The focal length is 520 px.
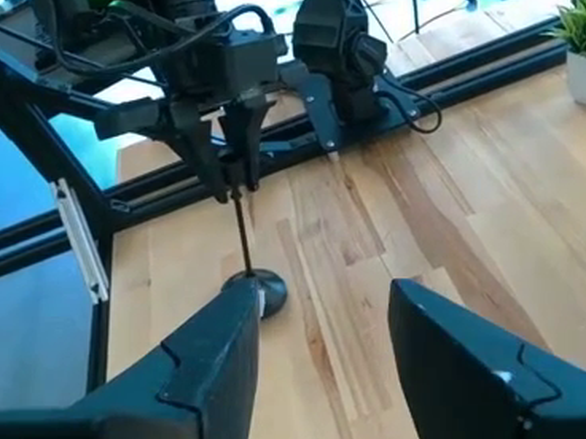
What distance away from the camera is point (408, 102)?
2.138 ft

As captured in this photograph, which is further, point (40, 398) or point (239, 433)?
point (40, 398)

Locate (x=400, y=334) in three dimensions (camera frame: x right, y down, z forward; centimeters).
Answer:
(2.0, 2.2, 9.8)

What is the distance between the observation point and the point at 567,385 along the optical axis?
0.06 meters

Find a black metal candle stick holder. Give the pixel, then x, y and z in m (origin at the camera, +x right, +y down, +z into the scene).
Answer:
[273, 288], at (-0.020, 0.069, 0.519)

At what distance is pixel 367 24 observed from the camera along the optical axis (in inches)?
22.72

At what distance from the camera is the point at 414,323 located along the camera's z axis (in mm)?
90

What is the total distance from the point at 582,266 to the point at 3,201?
2617mm

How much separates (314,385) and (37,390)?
4.818 feet

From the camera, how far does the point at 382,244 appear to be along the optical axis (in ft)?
1.80

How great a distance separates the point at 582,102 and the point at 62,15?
1.820 feet

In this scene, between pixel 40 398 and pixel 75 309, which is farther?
pixel 75 309

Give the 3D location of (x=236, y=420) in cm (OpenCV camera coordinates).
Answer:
(-0.9, 3.1, 8.0)

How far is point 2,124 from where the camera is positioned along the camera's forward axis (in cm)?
54.1

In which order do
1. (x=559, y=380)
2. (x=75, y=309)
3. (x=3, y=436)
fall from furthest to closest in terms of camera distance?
(x=75, y=309) > (x=559, y=380) > (x=3, y=436)

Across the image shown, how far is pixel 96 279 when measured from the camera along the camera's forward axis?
613mm

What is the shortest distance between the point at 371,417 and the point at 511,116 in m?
0.40

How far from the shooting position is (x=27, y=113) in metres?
0.54
